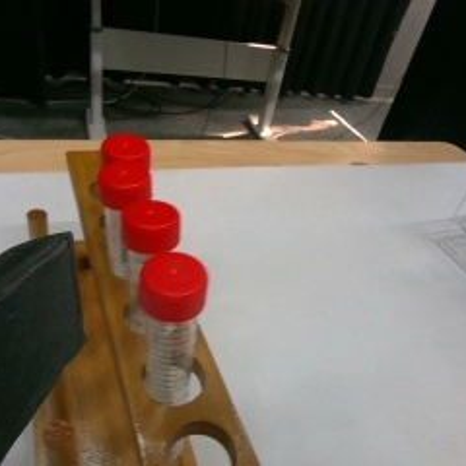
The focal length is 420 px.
Is the red cap at (x=173, y=272)'s width bigger than 47 mm? (yes/no)
No.
What is the Euclidean distance between the red-capped test tube at (x=125, y=179) and the red cap at (x=173, y=272)? Give it in millimetres. Roughly is fine.
Around 52 mm.
Which object lies further away from the lens, the red cap at (x=173, y=272) or the red-capped test tube at (x=125, y=179)?
The red-capped test tube.
